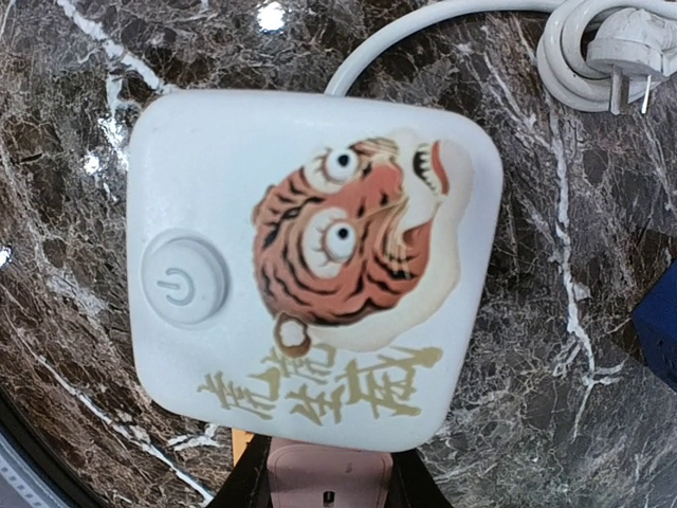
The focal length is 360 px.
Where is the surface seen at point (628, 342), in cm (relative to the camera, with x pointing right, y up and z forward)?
(16.8, -4.9, 15.0)

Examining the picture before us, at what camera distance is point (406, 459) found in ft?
0.24

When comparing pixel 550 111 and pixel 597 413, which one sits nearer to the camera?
pixel 550 111

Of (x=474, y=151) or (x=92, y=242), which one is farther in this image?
(x=92, y=242)

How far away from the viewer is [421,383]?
0.168 ft

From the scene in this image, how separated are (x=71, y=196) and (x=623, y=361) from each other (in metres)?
0.30

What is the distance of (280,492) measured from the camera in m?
0.07

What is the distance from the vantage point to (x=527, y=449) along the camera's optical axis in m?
0.17

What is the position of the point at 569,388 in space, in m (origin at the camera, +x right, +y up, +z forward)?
(0.130, -0.072, 0.158)

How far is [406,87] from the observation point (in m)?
0.12

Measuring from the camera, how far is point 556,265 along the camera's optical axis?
5.54 inches

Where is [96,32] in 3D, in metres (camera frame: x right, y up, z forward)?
(-0.104, 0.100, 0.119)

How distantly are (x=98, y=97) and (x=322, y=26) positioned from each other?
100 mm

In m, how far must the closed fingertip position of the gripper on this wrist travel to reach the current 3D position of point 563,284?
0.12

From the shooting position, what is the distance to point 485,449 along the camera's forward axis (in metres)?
0.17

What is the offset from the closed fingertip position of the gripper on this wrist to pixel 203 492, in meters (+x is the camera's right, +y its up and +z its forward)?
(-0.077, -0.094, 0.088)

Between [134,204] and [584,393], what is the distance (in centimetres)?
22.1

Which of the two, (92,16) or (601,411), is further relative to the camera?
(601,411)

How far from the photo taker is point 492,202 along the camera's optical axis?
0.150 feet

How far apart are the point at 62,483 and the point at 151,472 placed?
0.11 meters

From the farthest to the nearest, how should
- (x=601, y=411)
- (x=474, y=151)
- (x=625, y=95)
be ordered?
1. (x=601, y=411)
2. (x=625, y=95)
3. (x=474, y=151)

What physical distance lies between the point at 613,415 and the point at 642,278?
0.09 metres

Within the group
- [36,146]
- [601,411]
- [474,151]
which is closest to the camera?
[474,151]

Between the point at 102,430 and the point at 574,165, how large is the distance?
0.29 metres

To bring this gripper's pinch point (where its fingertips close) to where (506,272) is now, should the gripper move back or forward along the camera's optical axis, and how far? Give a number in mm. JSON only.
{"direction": "forward", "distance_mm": 49}

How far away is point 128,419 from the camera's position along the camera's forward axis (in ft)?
0.55

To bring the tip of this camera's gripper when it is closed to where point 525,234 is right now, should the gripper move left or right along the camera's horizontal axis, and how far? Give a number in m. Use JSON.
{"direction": "right", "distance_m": 0.083}
